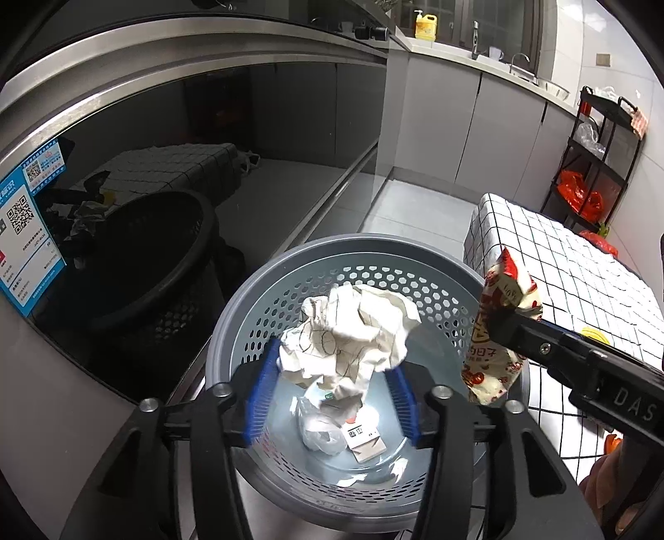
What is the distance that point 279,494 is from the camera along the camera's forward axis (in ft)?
0.354

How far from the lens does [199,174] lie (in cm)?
17.7

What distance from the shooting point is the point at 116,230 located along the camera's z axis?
120 mm

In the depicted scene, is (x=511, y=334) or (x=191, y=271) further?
(x=191, y=271)

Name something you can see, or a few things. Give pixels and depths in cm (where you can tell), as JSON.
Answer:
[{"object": "blue sticker", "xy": [25, 241]}, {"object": "grey perforated trash basket", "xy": [249, 320], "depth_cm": 22.4}, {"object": "crumpled white paper", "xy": [353, 332], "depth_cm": 10.0}]

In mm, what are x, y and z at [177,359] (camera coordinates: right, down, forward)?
(-156, 81, 213)

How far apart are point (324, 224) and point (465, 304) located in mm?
348

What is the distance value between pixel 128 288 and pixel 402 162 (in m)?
1.393

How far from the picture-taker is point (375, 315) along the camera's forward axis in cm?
10.5

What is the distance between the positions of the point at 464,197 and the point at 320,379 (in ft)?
4.734

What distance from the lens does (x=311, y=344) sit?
0.106m

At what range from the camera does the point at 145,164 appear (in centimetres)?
12.4

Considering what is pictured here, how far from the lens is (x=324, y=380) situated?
102 millimetres

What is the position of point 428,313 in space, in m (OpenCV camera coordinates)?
(0.117, 0.043, 0.293)

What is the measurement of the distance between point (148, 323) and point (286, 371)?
5.94 inches

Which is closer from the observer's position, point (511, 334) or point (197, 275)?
point (511, 334)

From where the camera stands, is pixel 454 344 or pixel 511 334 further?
pixel 454 344

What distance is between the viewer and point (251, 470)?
0.117 meters
